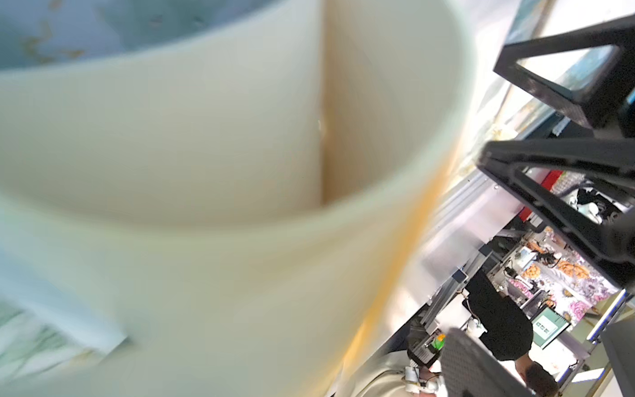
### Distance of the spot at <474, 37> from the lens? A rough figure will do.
157 mm

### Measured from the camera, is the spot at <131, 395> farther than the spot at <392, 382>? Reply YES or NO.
NO

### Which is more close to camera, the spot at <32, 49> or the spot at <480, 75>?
the spot at <32, 49>

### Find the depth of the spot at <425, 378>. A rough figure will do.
1050 mm

